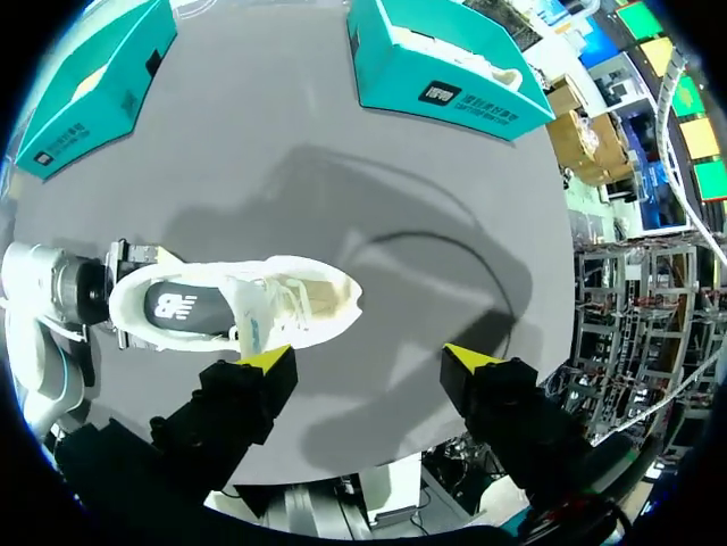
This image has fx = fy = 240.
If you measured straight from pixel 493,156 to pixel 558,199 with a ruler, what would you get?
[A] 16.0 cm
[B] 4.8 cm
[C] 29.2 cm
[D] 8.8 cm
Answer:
[C]
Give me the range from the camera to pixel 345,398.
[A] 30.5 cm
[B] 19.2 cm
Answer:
[A]
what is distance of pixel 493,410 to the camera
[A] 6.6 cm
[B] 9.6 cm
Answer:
[A]
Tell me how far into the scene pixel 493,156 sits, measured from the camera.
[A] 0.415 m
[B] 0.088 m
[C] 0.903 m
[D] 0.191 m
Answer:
[A]
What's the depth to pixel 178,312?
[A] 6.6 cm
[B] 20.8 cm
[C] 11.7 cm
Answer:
[B]
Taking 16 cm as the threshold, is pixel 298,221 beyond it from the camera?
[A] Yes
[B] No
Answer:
[A]
